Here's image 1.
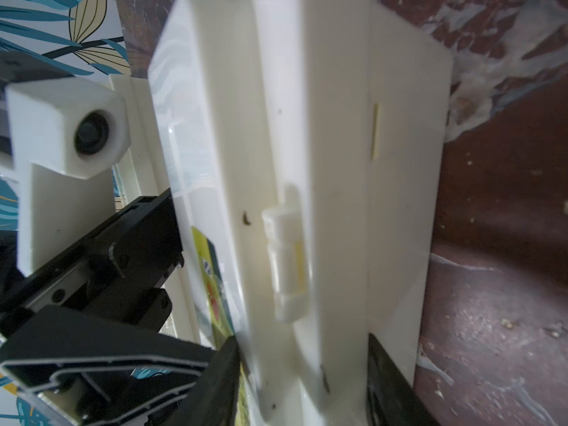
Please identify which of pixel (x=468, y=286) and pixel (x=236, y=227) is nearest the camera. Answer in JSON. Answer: {"estimate": "pixel (x=236, y=227)"}
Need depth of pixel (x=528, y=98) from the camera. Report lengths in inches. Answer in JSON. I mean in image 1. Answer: {"estimate_in": 3.0}
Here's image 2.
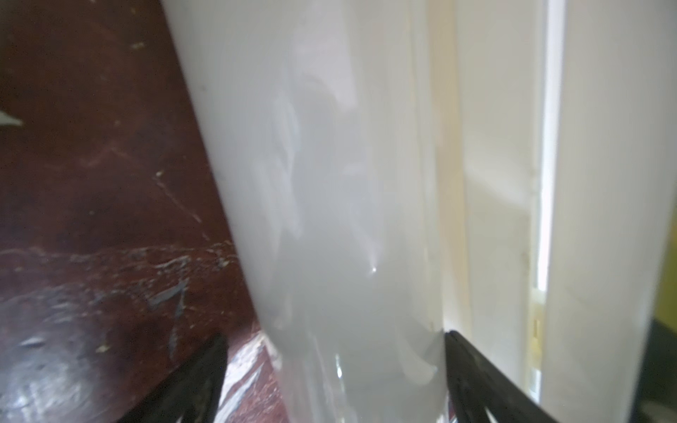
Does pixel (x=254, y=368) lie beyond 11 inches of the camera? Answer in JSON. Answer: {"estimate": false}
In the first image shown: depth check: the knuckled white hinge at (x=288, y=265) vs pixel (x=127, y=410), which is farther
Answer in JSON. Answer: {"estimate": "pixel (x=127, y=410)"}
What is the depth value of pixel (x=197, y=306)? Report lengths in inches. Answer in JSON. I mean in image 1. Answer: {"estimate_in": 5.1}
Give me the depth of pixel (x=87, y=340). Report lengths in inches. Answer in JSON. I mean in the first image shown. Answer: {"estimate_in": 3.9}
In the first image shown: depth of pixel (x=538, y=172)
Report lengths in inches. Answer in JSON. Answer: {"estimate_in": 3.1}
